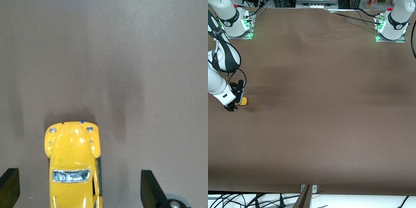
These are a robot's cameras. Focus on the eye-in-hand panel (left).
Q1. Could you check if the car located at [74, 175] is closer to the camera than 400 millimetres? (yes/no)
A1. yes

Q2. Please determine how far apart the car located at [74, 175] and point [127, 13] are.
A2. Just about 144 millimetres.

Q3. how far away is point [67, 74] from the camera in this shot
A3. Its depth is about 185 millimetres.

